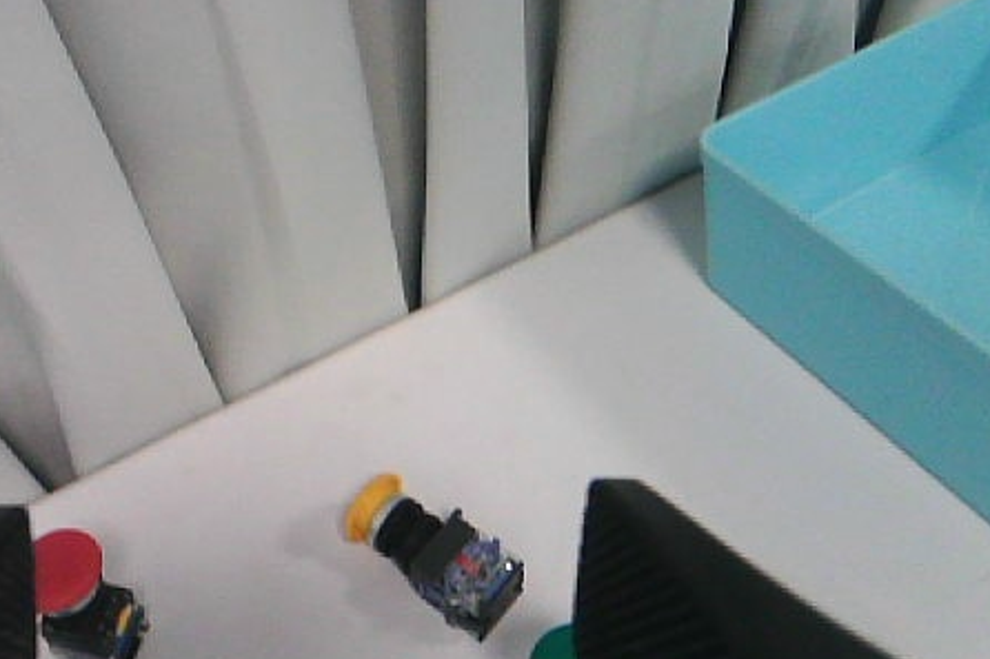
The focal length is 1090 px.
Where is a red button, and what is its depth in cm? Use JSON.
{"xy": [67, 553], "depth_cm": 46.2}
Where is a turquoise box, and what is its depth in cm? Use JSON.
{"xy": [877, 194], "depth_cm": 61.8}
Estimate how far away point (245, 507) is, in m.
0.554
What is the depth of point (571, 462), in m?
0.539
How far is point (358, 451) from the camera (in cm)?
56.6
